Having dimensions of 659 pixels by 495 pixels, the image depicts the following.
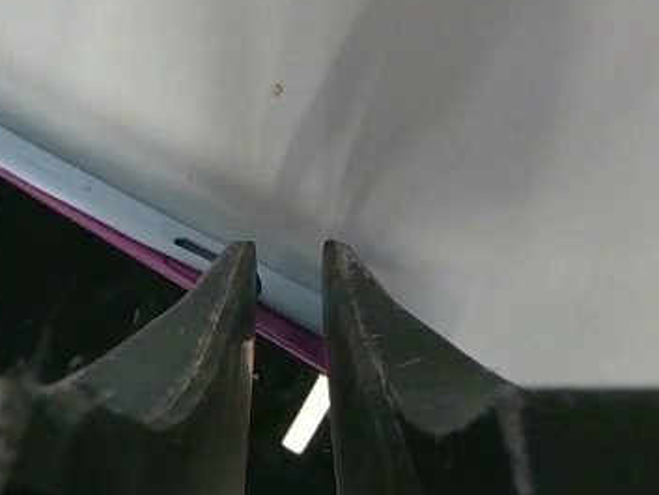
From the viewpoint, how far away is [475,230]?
0.150m

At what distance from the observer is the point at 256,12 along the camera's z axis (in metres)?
0.141

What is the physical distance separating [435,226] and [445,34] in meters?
0.040

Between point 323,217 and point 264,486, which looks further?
point 264,486

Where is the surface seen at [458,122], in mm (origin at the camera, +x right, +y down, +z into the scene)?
(24, -24, 140)

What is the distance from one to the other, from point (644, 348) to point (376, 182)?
0.063m

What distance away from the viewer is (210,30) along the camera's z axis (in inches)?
5.74

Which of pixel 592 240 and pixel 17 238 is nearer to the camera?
pixel 592 240

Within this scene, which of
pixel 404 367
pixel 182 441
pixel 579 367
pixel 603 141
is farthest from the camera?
pixel 579 367

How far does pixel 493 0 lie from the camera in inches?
5.04

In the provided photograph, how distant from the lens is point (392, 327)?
0.322ft

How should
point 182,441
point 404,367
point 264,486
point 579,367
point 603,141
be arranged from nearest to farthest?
point 182,441, point 404,367, point 603,141, point 579,367, point 264,486

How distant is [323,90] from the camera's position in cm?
14.5

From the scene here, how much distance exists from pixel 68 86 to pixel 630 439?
154 millimetres

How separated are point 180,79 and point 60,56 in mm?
30

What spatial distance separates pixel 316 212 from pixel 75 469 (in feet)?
0.389

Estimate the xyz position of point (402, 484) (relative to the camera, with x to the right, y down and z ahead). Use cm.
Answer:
(0.5, 1.6, 5.2)

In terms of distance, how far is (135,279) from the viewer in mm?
170

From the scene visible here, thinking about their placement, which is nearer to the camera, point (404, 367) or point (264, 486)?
point (404, 367)

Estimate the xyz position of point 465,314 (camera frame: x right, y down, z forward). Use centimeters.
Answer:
(2.8, 1.4, 15.9)

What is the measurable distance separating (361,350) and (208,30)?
3.31 inches

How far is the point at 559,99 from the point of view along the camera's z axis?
0.133m

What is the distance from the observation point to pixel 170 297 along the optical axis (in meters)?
0.170
